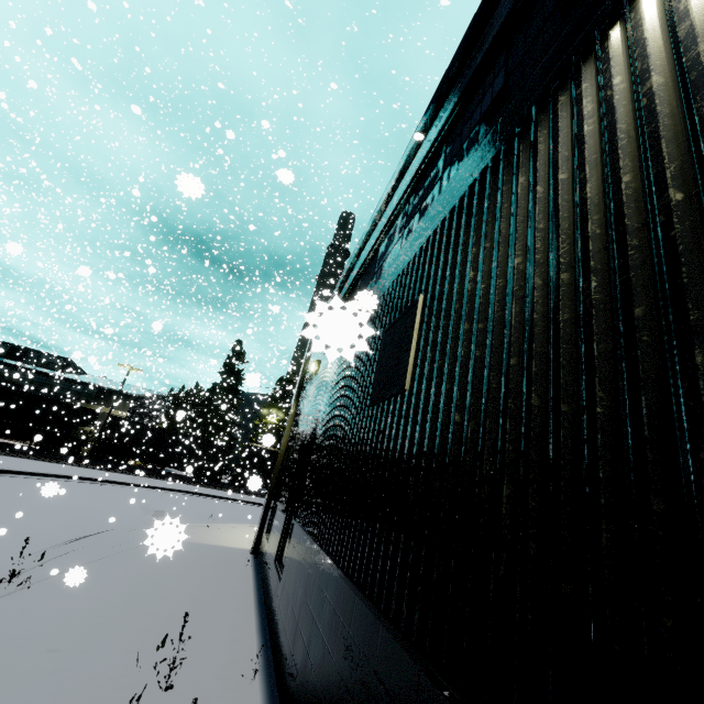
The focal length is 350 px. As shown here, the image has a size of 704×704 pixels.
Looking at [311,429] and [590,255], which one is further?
[311,429]

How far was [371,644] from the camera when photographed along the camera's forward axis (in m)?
2.47

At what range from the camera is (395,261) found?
5.04 metres

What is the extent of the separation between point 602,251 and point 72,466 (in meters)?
31.6

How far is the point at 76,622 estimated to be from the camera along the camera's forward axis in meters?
4.93

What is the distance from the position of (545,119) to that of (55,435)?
38.8 meters

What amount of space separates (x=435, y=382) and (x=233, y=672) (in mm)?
4868

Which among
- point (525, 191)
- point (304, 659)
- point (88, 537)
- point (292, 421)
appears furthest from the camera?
point (292, 421)

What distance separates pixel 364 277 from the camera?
7.98 m

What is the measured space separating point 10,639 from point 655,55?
7.71m

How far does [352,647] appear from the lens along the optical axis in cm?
273

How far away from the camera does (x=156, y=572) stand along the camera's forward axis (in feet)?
24.8

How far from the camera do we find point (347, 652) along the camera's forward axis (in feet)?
9.18

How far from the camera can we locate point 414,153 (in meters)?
5.82

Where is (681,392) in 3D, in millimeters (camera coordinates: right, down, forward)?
(1010, 123, 1079)

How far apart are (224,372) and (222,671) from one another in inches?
1933

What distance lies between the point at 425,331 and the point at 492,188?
1.25 meters

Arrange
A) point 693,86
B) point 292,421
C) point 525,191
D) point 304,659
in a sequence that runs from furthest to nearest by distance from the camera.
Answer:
1. point 292,421
2. point 304,659
3. point 525,191
4. point 693,86

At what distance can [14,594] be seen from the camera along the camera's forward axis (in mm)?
5309

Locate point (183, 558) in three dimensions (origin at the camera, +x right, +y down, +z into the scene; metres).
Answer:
(-4.31, 5.27, 8.99)

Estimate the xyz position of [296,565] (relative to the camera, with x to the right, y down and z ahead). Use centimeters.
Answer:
(-85, 328, 540)

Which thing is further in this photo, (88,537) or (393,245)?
(88,537)
